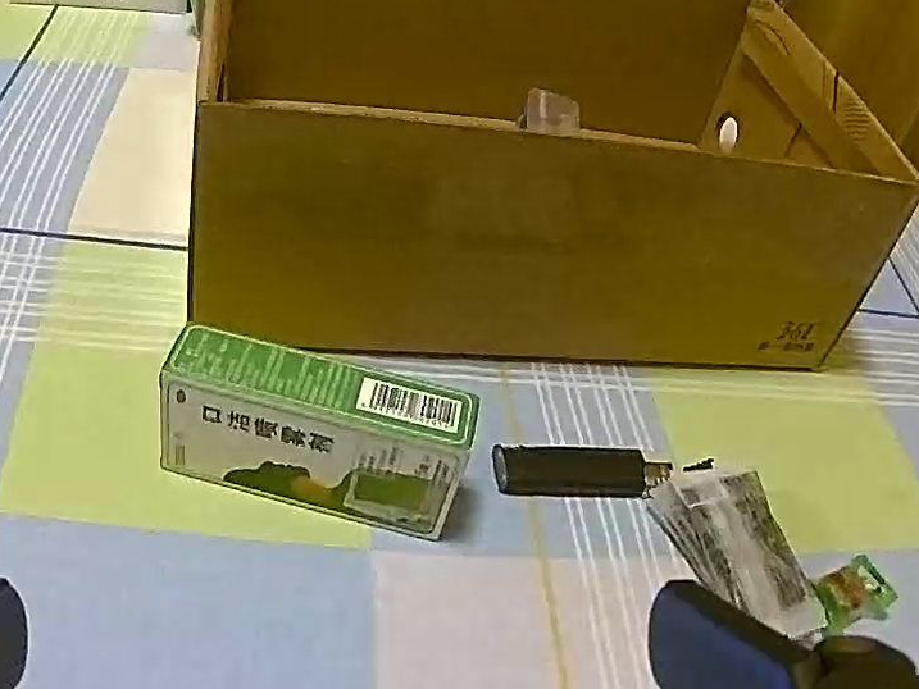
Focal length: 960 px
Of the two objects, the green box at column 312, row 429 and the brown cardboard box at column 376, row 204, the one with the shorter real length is the green box.
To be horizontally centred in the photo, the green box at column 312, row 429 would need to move right.
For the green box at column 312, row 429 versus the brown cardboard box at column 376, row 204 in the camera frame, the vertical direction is down.
